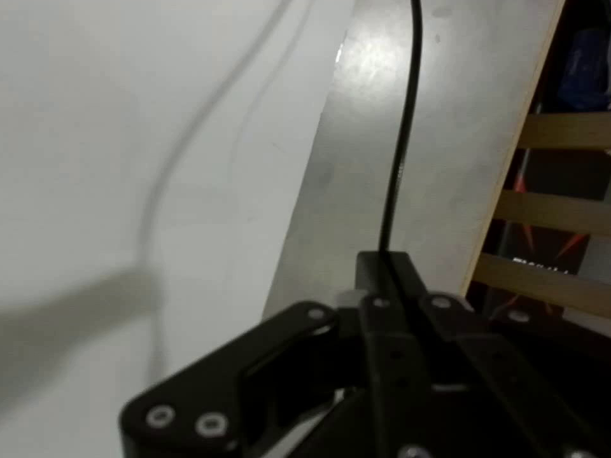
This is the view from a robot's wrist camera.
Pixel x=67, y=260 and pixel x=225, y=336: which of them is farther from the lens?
For pixel x=67, y=260 versus pixel x=225, y=336, the deeper object is pixel x=225, y=336.
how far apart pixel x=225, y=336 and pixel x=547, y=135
The actual distance between pixel x=225, y=336 and pixel x=547, y=135 is close to 0.302 meters.
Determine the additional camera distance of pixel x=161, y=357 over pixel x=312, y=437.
The front-to-back separation from pixel x=312, y=437 back to pixel x=161, y=357 is 0.140 meters.
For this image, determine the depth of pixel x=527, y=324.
From where the picture was taken, pixel x=527, y=324 is about 0.116 meters away.
